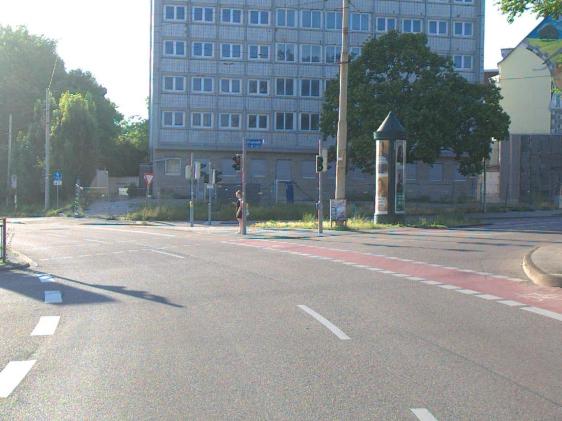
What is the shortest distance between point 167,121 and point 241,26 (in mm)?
9528

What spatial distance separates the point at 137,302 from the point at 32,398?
5652 mm

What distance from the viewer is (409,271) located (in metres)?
16.2

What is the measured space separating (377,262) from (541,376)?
36.1 ft

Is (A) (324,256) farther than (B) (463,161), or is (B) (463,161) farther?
(B) (463,161)

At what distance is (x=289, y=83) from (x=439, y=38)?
44.0 feet

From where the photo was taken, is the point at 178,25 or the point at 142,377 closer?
the point at 142,377

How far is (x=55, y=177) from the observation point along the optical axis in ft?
199

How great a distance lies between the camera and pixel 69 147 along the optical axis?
65.7m

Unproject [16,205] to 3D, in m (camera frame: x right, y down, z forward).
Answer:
(-22.79, -0.44, 71.19)

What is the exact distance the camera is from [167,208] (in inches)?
2107

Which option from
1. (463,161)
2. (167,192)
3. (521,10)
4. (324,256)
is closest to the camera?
(324,256)

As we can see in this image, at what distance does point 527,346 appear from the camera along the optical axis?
28.0ft

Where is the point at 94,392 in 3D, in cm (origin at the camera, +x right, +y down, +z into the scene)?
(-150, 139, 667)

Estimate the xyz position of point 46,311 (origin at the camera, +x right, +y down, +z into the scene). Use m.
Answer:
(-3.13, 1.29, 11.07)

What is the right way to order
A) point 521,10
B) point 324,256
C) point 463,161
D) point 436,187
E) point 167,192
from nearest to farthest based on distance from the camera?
point 324,256, point 521,10, point 463,161, point 167,192, point 436,187

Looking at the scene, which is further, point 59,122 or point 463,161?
point 59,122

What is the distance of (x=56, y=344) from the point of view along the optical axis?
8793 mm

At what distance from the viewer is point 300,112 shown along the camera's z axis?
68747 mm

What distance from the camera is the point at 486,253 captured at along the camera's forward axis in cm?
2046

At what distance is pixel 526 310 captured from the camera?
1082 cm

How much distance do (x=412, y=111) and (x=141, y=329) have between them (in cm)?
4197

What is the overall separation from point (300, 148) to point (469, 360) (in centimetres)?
6062
